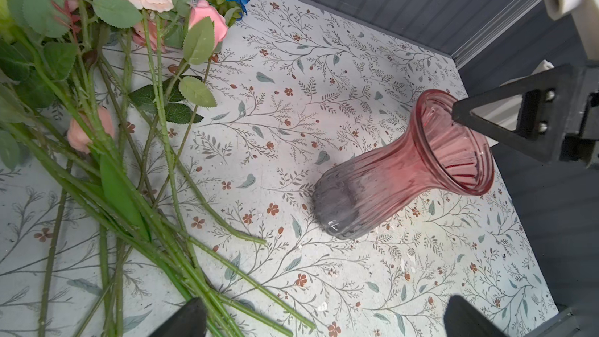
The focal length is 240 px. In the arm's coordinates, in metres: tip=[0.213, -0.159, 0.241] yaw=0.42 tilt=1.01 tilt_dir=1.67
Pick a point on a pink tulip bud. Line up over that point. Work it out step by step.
Pink tulip bud: pixel (77, 136)
Where the gripper would land: (232, 307)
Error right in the image ≈ -0.169 m
Error up in the image ≈ 0.138 m
Image right, in the arm's axes = (cos(yaw), sin(yaw)) = (cos(0.42), sin(0.42)) = (0.913, 0.408)
Image up, in the arm's axes = (-sin(yaw), cos(yaw)) = (-0.408, 0.913)
Move = error right * image right + error up * image up = -0.169 * (0.913, 0.408) + 0.138 * (-0.408, 0.913) = (-0.211, 0.057) m
New position = tip + move = (0.213, -0.159) + (-0.211, 0.057) = (0.002, -0.102) m
Distance to move = sqrt((-0.211)^2 + 0.057^2) = 0.219 m
Lined up before the move (within 0.02 m)? 0.219 >= 0.02, so no
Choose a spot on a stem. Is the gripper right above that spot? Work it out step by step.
Stem: pixel (62, 198)
Where the gripper would land: (232, 307)
Error right in the image ≈ -0.173 m
Error up in the image ≈ 0.090 m
Image right, in the arm's axes = (cos(yaw), sin(yaw)) = (cos(0.42), sin(0.42)) = (0.913, 0.408)
Image up, in the arm's axes = (-sin(yaw), cos(yaw)) = (-0.408, 0.913)
Move = error right * image right + error up * image up = -0.173 * (0.913, 0.408) + 0.090 * (-0.408, 0.913) = (-0.195, 0.012) m
New position = tip + move = (0.213, -0.159) + (-0.195, 0.012) = (0.018, -0.147) m
Distance to move = sqrt((-0.195)^2 + 0.012^2) = 0.195 m
Lined up (within 0.02 m)? 0.195 >= 0.02, so no
